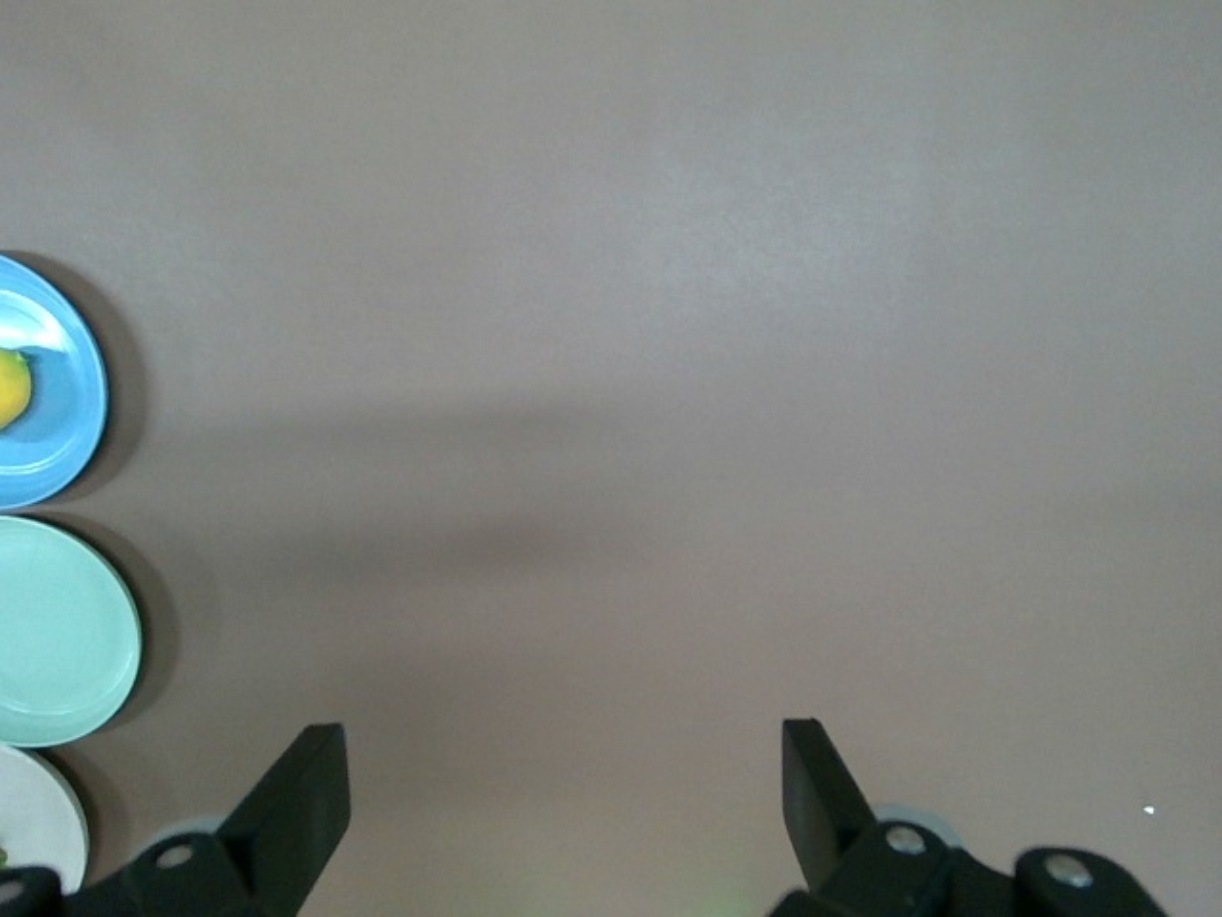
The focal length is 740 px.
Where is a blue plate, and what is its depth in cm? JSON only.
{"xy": [48, 444], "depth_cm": 57.3}
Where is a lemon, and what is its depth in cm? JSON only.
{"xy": [14, 371], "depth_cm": 53.7}
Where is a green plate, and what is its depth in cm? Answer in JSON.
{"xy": [69, 621], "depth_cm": 60.9}
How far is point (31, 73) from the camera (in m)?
0.531
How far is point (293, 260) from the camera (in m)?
0.553
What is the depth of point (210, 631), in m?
0.614
